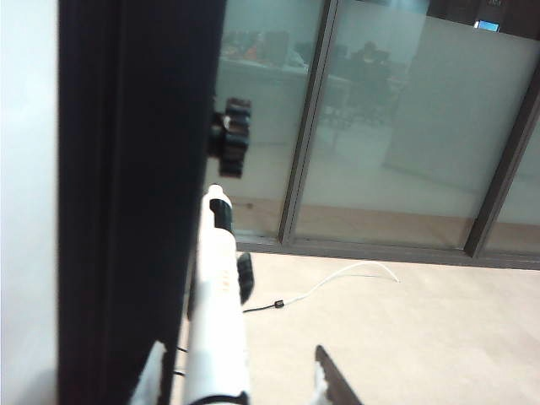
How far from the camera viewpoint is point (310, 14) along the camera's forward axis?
4.961 ft

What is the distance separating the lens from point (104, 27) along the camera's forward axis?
79 mm

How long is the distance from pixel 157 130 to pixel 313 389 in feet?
4.210

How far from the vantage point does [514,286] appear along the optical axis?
6.787ft

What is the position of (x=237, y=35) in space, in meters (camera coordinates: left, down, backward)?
(0.147, -0.651, -1.516)

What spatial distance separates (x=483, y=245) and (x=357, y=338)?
1031 mm

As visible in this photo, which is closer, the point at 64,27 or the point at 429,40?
the point at 64,27

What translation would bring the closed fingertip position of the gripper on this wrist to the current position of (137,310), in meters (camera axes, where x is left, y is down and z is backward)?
(0.028, -0.008, -0.007)

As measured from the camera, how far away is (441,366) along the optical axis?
143.0 cm

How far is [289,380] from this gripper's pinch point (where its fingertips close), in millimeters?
1245

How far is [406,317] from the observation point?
166.6cm

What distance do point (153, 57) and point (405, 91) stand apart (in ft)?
5.822

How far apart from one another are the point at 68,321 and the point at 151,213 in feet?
0.144

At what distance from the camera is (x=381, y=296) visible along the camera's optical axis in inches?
69.56

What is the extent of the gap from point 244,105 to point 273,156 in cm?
166.2

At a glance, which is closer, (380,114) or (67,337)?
(67,337)

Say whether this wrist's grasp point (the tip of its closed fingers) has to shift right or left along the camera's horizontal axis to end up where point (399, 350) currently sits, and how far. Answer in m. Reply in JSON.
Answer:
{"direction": "right", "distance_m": 0.482}

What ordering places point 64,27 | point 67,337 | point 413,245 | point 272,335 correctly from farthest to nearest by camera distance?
point 413,245 → point 272,335 → point 67,337 → point 64,27

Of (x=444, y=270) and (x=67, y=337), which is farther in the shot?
(x=444, y=270)

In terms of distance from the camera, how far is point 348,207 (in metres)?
1.906

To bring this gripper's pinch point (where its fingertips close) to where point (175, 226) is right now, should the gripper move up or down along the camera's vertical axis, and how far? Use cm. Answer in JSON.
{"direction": "up", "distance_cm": 3.1}

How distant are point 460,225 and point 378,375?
1066mm

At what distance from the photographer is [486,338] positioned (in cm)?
164.3

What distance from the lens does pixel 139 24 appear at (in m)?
0.079

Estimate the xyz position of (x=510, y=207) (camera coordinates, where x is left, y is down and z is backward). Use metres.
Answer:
(-1.232, 0.031, -2.013)

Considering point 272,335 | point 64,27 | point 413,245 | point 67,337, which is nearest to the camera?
point 64,27

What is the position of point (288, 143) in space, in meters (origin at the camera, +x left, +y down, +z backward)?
(-0.060, -0.263, -1.729)
